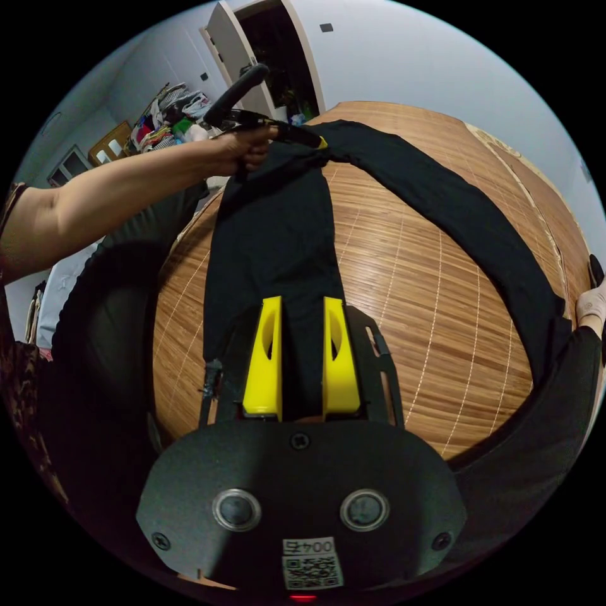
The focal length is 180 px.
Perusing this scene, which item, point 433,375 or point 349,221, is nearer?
point 433,375

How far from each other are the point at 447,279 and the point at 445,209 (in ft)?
0.735

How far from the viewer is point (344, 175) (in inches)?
18.31

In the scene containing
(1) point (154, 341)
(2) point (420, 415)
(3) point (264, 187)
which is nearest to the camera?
(2) point (420, 415)

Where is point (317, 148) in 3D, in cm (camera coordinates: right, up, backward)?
(5.0, 61.4, -51.8)

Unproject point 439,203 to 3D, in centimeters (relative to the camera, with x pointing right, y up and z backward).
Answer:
(36.6, 28.3, -34.5)

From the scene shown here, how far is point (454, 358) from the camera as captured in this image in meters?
0.239

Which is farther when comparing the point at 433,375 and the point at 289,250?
the point at 289,250

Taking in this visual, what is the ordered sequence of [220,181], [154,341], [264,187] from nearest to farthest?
[154,341]
[264,187]
[220,181]

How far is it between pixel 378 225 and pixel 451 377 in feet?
1.155

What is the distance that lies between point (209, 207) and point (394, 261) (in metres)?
0.637

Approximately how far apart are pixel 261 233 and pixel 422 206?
42.8cm

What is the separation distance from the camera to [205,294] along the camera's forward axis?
0.383m

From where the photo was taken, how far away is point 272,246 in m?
0.390

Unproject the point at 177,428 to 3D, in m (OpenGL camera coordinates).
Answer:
(-0.306, -0.288, -0.300)

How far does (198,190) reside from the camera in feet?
2.327

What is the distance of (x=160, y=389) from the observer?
1.119ft

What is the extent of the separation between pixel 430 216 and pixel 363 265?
24.1 cm

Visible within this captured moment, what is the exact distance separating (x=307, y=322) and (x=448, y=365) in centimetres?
26.8

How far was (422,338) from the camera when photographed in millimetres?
267

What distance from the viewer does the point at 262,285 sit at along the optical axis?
0.356 metres

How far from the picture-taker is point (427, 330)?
26.9 centimetres

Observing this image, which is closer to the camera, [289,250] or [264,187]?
[289,250]
